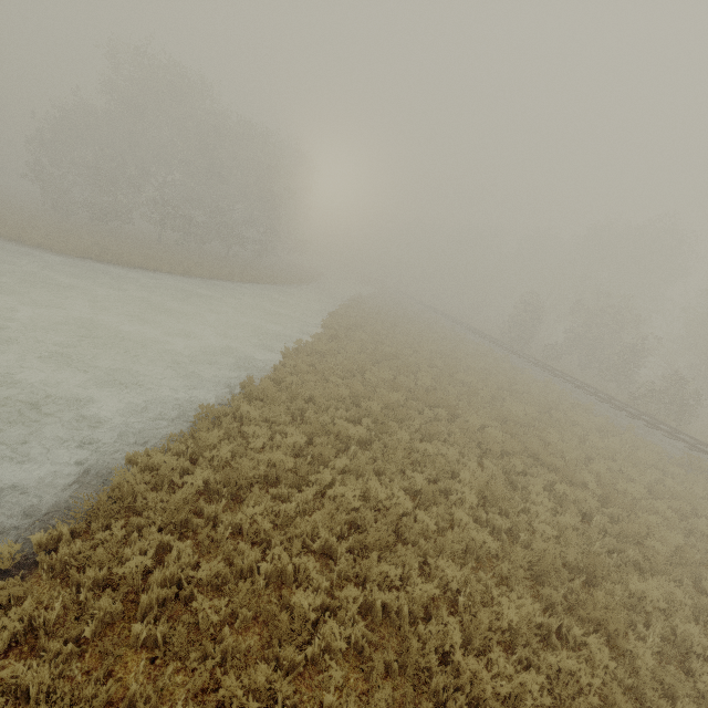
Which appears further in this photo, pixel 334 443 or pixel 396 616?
pixel 334 443

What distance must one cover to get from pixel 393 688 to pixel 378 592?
40.7 inches

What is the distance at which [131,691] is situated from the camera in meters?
3.50

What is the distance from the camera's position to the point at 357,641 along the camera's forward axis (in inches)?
183

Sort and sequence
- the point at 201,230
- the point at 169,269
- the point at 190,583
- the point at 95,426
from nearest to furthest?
1. the point at 190,583
2. the point at 95,426
3. the point at 169,269
4. the point at 201,230

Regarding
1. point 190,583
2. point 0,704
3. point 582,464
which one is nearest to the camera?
point 0,704

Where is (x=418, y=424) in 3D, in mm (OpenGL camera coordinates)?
(2051, -2226, -11219)

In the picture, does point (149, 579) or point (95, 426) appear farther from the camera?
point (95, 426)

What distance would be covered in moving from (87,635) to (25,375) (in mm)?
8218

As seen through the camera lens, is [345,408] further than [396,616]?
Yes

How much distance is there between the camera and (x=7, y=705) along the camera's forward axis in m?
3.40

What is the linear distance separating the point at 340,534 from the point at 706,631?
6.59 meters

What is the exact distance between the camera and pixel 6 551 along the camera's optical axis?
174 inches

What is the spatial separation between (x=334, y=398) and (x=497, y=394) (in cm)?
933

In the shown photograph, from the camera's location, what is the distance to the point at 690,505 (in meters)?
11.1

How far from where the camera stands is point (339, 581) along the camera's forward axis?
5605 mm

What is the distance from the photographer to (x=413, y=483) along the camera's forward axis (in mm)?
8266

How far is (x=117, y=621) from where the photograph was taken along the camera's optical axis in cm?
430

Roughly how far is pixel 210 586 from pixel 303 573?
1.39 metres

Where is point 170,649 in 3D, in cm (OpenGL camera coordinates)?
(-206, -333, -399)
